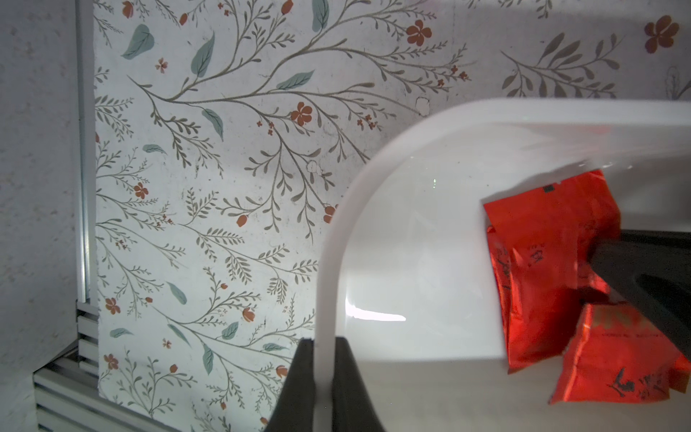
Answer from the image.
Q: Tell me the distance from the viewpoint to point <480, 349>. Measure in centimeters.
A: Depth: 15.3 cm.
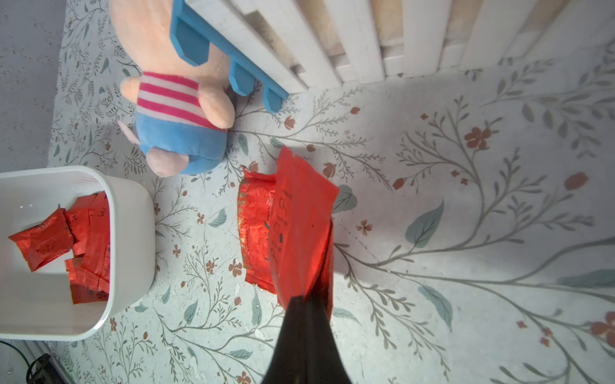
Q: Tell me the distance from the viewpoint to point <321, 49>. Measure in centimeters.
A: Depth: 12.9 cm.
